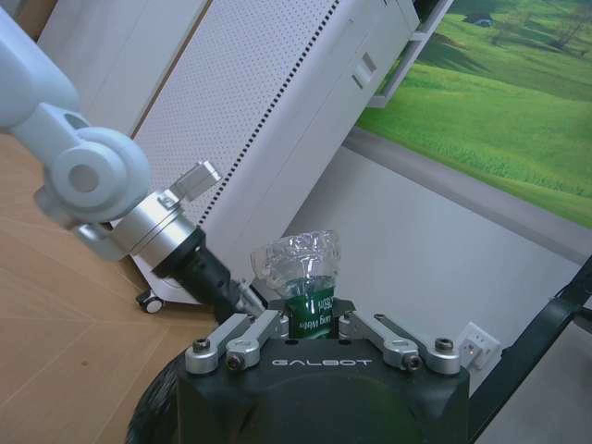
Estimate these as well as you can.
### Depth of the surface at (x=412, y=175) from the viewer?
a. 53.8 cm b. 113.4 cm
b. 113.4 cm

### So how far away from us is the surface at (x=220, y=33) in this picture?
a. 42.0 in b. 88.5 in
a. 42.0 in

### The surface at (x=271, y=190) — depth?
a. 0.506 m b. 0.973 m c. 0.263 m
b. 0.973 m

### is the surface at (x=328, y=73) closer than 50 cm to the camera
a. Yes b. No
b. No

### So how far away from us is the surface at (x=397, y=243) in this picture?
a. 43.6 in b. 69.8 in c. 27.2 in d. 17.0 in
a. 43.6 in

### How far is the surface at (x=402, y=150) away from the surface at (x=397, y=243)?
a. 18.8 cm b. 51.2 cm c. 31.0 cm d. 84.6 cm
c. 31.0 cm

